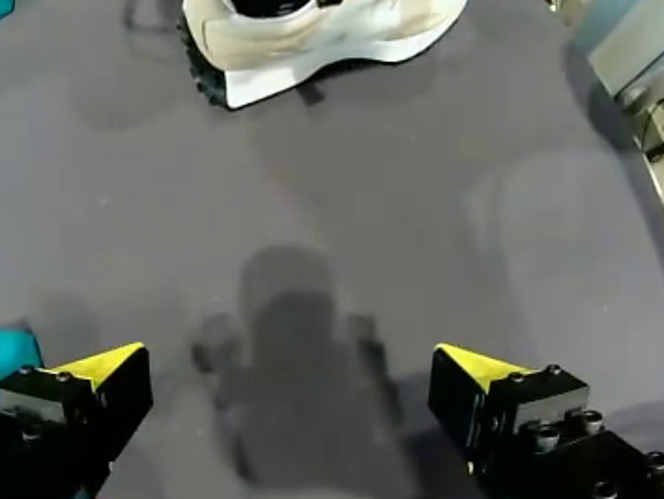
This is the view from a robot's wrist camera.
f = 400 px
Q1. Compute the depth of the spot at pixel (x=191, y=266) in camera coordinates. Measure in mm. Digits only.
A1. 285

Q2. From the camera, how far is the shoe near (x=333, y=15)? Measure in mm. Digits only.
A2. 252

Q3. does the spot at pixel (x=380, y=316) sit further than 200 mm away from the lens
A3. Yes.

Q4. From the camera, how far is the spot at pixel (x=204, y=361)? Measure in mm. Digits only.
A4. 274

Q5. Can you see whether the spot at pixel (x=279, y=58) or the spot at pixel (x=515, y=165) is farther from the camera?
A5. spot at pixel (x=515, y=165)

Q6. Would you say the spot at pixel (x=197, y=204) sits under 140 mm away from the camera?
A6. No.

